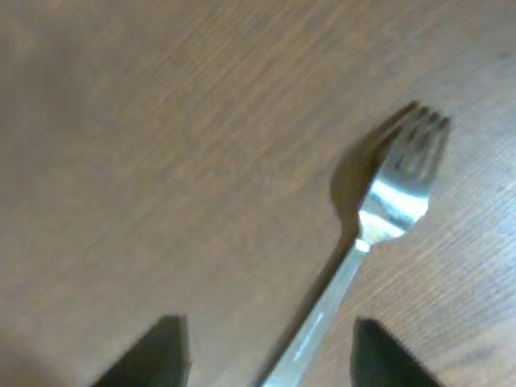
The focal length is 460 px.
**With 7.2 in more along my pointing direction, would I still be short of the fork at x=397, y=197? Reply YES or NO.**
NO

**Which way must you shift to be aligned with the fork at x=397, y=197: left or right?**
right

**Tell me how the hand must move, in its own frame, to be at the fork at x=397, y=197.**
right by 2.4 in; down by 1.1 in; forward by 4.6 in

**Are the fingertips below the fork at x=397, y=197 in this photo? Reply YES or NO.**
YES

